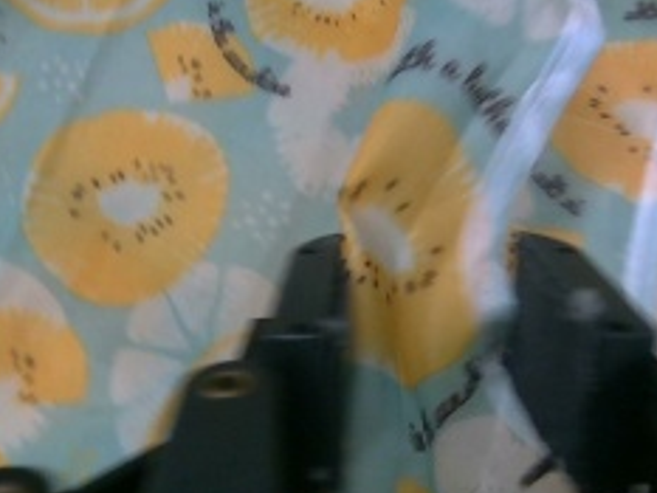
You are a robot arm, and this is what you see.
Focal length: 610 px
Check whether the distance from the camera to the cloth near (125,198) is below 10 in. True or false? Answer: True
Distance, the spot at (21,314) to the cloth near (125,198)? (in inches) Just the number. Answer: 1.4
delta depth the spot at (21,314) vs the spot at (652,376)? (in inches) Just the number. Answer: 3.1
Could you estimate how far the spot at (294,119) is from the camera? (in inches) Just the number. Answer: 6.1
